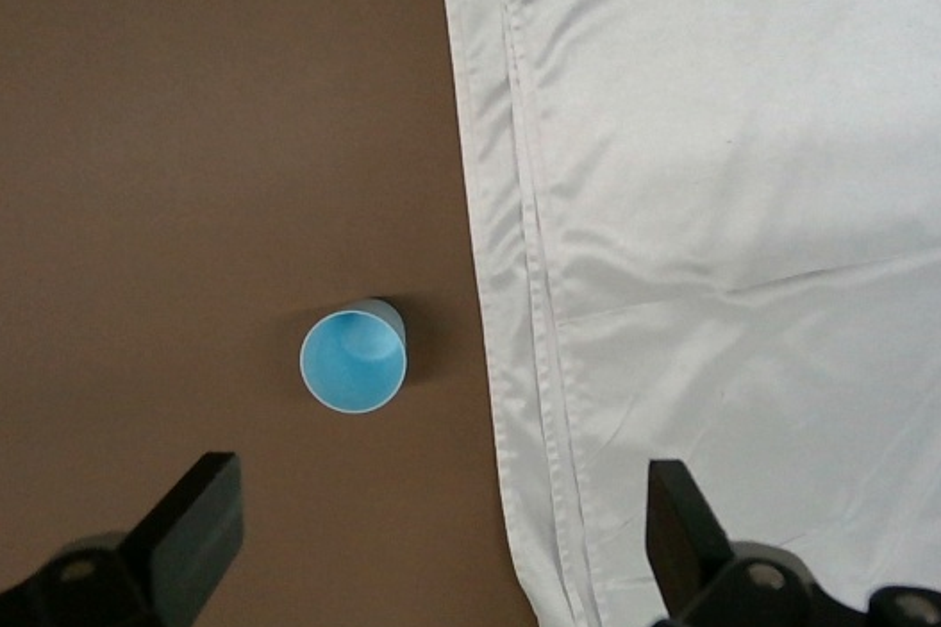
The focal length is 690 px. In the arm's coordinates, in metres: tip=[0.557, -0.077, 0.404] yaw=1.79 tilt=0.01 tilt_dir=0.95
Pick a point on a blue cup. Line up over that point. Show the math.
Blue cup: at (354, 356)
Where the gripper would land: (472, 256)
Gap right in the picture ≈ -0.100 m
Gap up in the picture ≈ -0.082 m
Picture right, in the arm's axes = (cos(yaw), sin(yaw)) = (cos(1.79), sin(1.79)) = (-0.217, 0.976)
Picture up, in the arm's axes = (-sin(yaw), cos(yaw)) = (-0.976, -0.217)
Move = gap right × picture right + gap up × picture up = -0.100 × (-0.217, 0.976) + (-0.082) × (-0.976, -0.217) = (0.102, -0.080) m
Goal = tip + move = (0.557, -0.077) + (0.102, -0.080) = (0.659, -0.157) m
Distance to move = √(0.102² + (-0.080)²) = 0.130 m
Lined up before moving (within 0.02 m)? 0.130 ≥ 0.02, so no
